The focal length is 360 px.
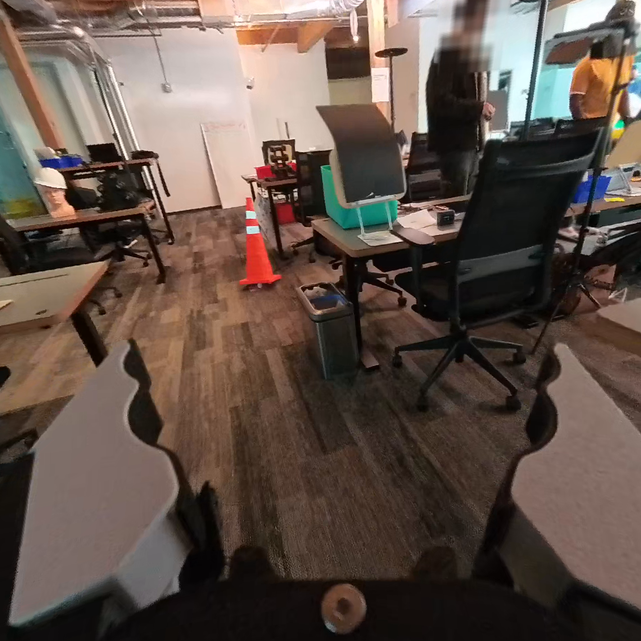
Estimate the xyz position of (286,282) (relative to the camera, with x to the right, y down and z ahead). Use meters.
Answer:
(-0.278, -0.306, 3.377)

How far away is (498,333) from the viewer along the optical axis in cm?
208.0

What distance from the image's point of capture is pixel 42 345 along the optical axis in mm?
2805

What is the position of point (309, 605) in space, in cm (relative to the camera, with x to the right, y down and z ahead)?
(-0.1, 4.0, 4.6)

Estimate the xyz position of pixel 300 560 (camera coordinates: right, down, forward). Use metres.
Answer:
(-0.057, 0.744, 1.042)

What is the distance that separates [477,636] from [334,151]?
5.510ft

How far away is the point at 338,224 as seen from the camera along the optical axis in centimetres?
200.1

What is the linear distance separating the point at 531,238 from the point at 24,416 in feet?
8.44

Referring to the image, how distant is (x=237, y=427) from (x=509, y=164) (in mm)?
1458

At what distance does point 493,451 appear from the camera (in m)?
1.31

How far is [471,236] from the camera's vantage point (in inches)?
49.76

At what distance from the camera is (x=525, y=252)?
1396 millimetres

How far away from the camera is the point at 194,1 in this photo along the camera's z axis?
5.68 metres

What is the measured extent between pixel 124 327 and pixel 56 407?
3.159 ft

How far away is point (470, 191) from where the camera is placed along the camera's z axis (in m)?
2.87

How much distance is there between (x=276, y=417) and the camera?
1.69 meters
